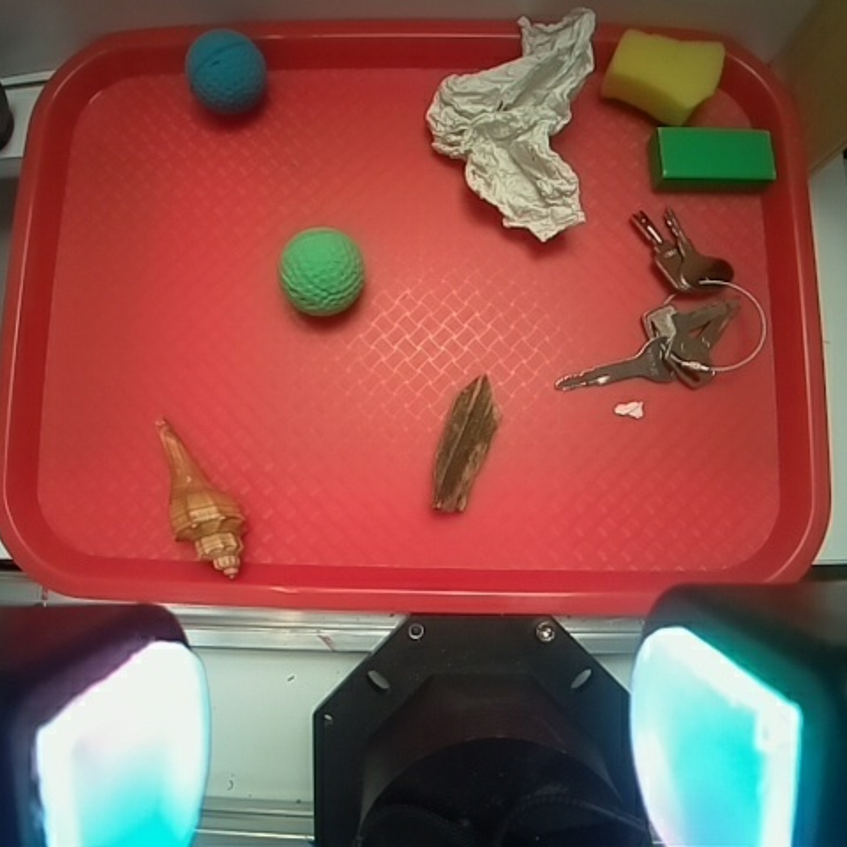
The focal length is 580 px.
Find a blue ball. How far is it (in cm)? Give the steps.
Position in the image: (224, 73)
Edges: (186, 73), (267, 73)
Span in pixels = 267 - 186 = 81 px
Physical span: about 4.3 cm
Depth = focal length * physical span / span in pixels = 580 * 4.3 / 81 = 30.8 cm
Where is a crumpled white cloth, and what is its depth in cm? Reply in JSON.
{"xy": [514, 126], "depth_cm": 29.4}
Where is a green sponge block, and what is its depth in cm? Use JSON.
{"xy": [715, 159], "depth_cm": 30.3}
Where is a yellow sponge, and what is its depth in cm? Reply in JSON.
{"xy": [660, 73], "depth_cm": 29.8}
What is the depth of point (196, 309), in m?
0.308
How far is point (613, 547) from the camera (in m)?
0.296
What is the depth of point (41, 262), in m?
0.308
